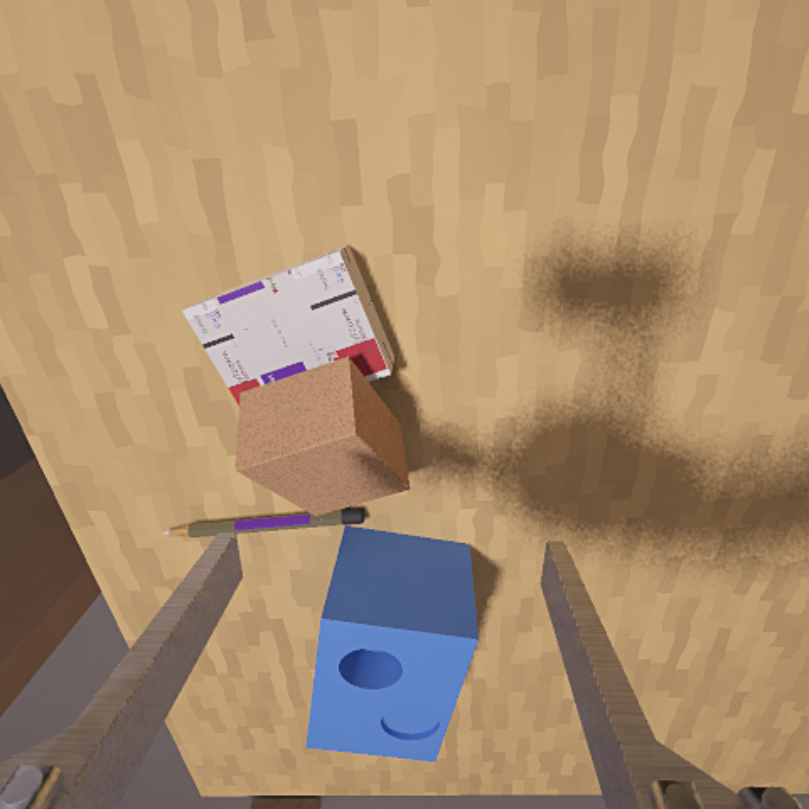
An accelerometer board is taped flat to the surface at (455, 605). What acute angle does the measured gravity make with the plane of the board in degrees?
0°
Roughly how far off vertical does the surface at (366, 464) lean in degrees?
58°
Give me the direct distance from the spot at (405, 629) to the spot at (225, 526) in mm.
139 millimeters
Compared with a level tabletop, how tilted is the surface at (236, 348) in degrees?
0°
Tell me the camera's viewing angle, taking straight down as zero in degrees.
27°
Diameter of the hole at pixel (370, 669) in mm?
37 millimeters
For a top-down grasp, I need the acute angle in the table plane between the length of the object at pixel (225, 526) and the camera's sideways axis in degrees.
8°
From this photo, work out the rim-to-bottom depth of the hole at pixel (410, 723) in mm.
4 millimeters
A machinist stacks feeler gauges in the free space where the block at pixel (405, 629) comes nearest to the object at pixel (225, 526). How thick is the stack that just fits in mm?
6 millimeters
